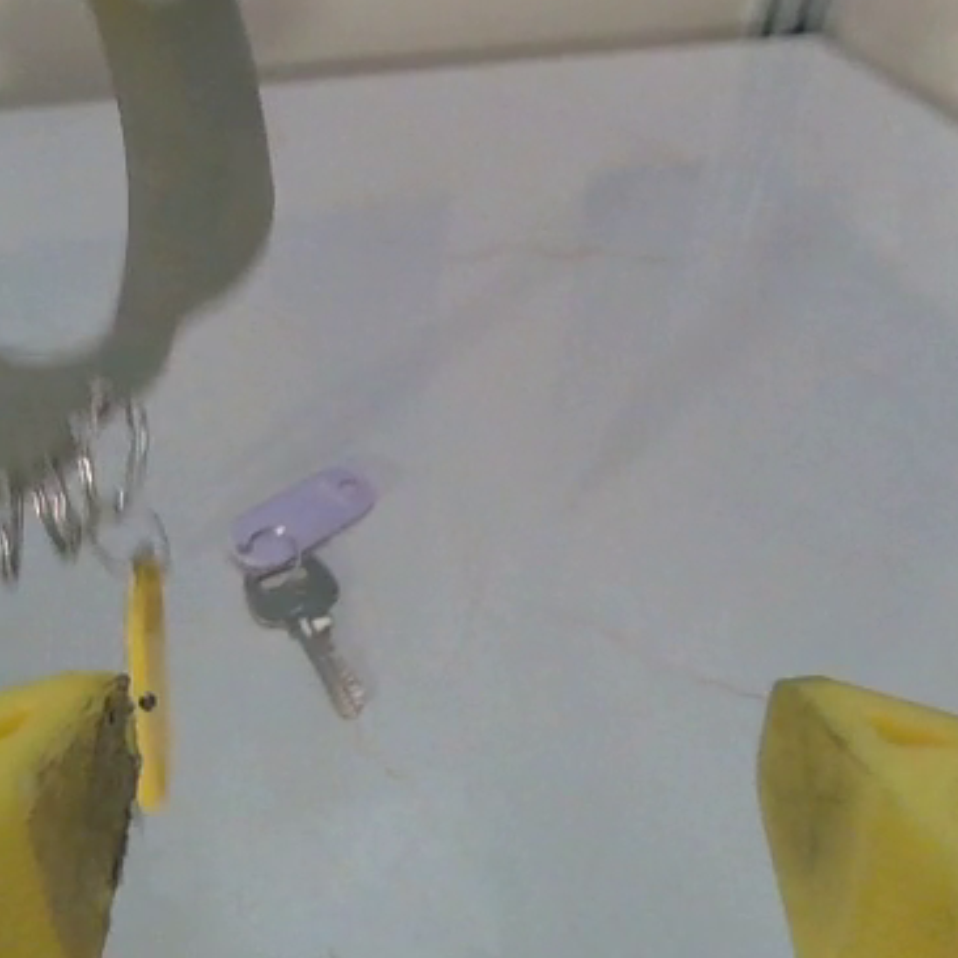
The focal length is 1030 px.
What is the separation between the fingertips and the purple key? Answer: 21.9 cm
